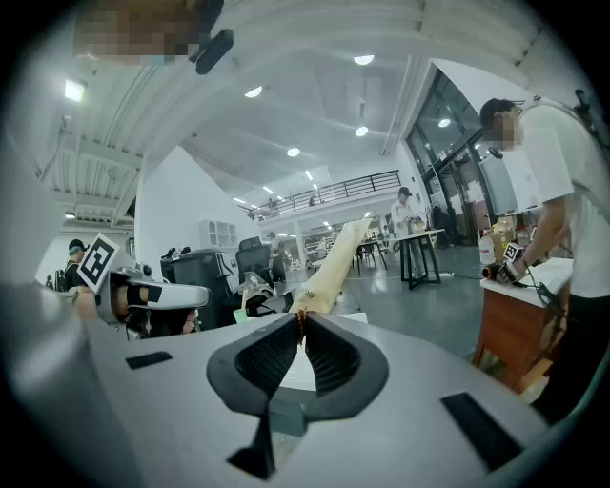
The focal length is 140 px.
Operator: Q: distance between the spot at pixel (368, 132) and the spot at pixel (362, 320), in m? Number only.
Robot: 6.617
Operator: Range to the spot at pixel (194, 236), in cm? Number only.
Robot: 252.5
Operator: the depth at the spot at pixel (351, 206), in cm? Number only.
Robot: 604.3
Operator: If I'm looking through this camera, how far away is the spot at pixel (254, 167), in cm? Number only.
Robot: 591.2
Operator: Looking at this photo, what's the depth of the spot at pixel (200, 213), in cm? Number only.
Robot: 278.3
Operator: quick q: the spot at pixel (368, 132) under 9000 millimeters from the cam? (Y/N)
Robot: Y
